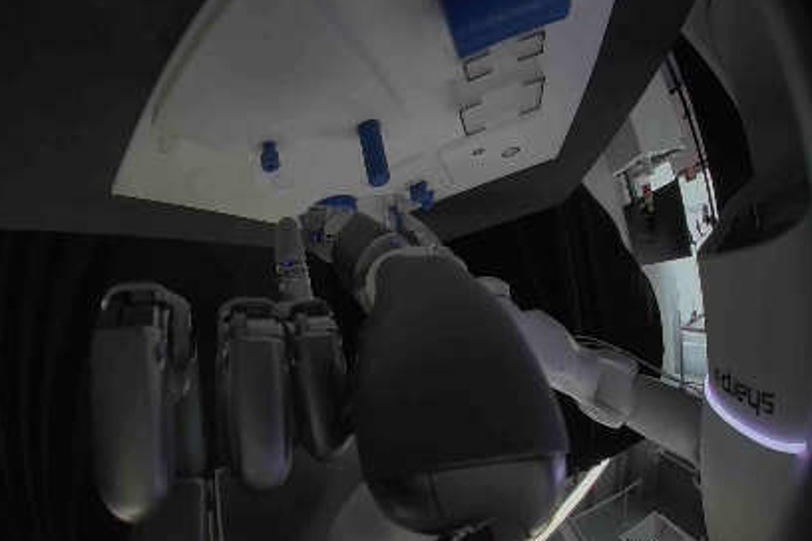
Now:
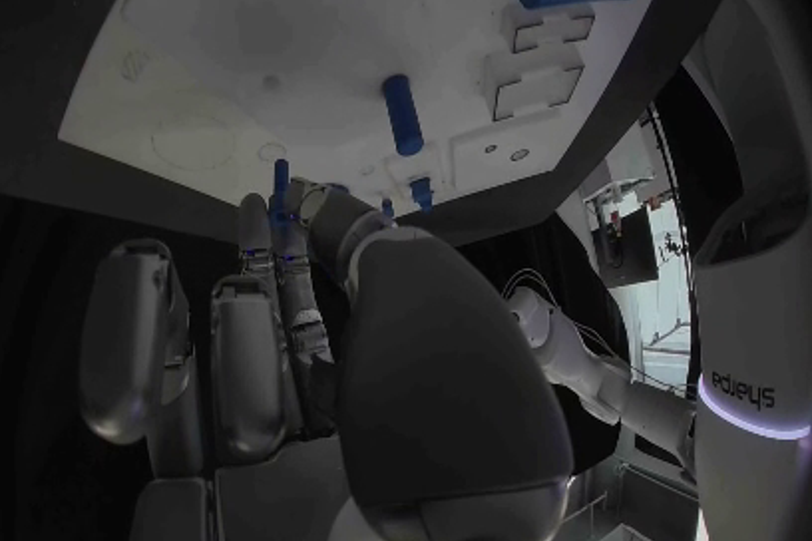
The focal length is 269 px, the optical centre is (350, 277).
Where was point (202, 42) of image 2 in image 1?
[214, 130]
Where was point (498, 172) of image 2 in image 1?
[494, 167]
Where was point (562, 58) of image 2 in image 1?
[520, 74]
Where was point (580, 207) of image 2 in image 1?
[610, 182]
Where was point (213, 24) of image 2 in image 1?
[220, 119]
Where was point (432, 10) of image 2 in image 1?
[388, 65]
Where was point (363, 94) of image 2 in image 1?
[344, 135]
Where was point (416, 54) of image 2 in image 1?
[380, 103]
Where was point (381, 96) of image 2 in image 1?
[357, 136]
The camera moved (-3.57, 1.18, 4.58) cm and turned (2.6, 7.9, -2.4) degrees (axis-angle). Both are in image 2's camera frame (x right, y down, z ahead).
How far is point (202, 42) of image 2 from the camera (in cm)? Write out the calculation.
In image 1: (214, 130)
Lens distortion: too large to triangulate
Depth by eye ≈ 9.1 cm
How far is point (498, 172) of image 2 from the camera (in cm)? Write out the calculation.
In image 1: (494, 167)
Lens distortion: too large to triangulate
Depth by eye ≈ 30.3 cm
